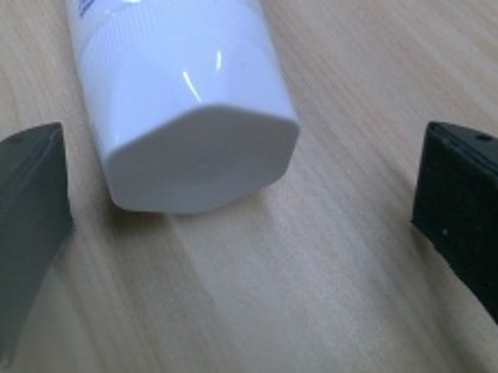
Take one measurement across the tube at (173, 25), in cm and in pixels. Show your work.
Actual size ≈ 3.5 cm
Opposite edges: (75, 48), (258, 6)
Apparent size = √((258 - 75)² + (48 - 6)²) = 188 px
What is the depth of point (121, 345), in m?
0.092
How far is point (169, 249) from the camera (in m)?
0.102
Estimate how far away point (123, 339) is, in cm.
9.3
